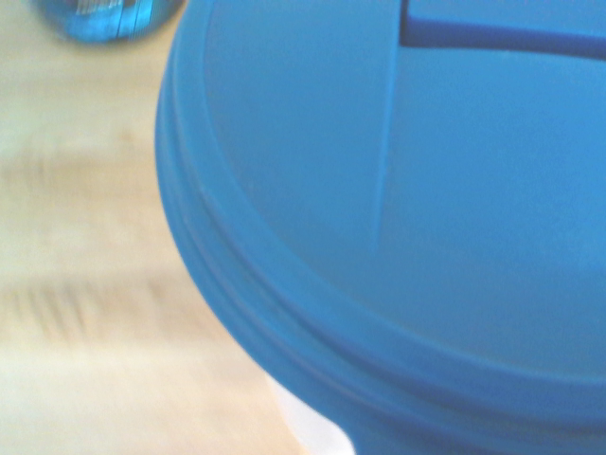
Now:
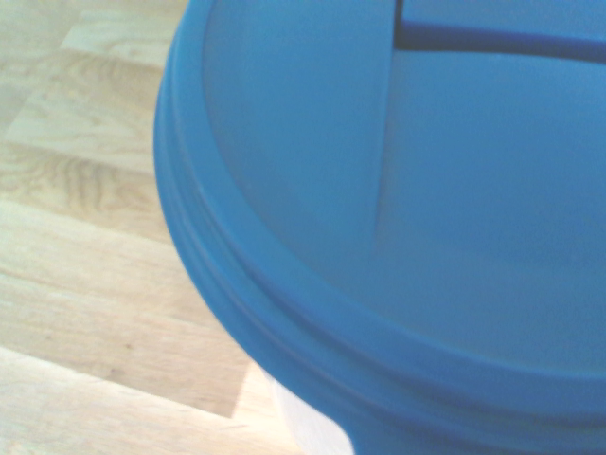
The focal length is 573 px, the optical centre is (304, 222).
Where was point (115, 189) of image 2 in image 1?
[114, 329]
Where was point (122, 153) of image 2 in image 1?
[106, 284]
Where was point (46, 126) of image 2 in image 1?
[4, 283]
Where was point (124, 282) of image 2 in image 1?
[169, 434]
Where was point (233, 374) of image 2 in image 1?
out of view
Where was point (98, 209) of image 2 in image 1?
[105, 359]
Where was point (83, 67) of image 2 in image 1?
[20, 200]
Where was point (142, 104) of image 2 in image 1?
[107, 222]
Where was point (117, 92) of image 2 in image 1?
[73, 216]
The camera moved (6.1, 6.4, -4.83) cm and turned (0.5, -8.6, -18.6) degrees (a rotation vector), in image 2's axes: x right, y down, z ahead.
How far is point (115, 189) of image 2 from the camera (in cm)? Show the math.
Match in image 1: (114, 329)
Lens distortion: small
Corrected for the turn = (114, 329) rotated by (-0.5, 8.6, 18.6) degrees = (180, 280)
Parallax in y = 280 - 189 = 91 px
Pixels from centre = 280 - 222 = 58 px
Depth = (focal length * move down - pixels from centre * move ahead) / parallax = (573 * 6.4 - 58 * (-4.83)) / 91 = (3667.2 - (-280.14)) / 91 = 3947.34 / 91 = 43.4 cm
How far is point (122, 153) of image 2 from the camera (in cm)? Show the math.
Match in image 1: (106, 284)
Lens distortion: small
Corrected for the turn = (106, 284) rotated by (-0.5, 8.6, 18.6) degrees = (187, 236)
Parallax in y = 236 - 153 = 83 px
Pixels from centre = 236 - 222 = 14 px
Depth = (focal length * move down - pixels from centre * move ahead) / parallax = (573 * 6.4 - 14 * (-4.83)) / 83 = (3667.2 - (-67.62)) / 83 = 3734.82 / 83 = 45.0 cm
